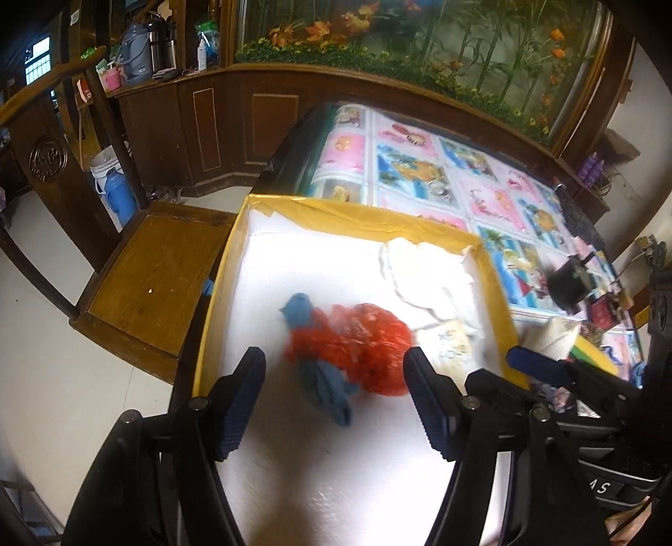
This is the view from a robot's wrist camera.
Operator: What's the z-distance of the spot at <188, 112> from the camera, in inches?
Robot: 35.2 inches.
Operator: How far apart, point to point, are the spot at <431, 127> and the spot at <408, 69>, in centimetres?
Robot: 71.4 centimetres.
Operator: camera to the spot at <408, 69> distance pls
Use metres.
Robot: 0.863 metres.
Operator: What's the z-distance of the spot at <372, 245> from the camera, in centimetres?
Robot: 23.9 centimetres.
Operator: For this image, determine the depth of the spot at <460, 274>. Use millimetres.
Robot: 248 millimetres.
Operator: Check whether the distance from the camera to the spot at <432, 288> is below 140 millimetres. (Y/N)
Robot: N.
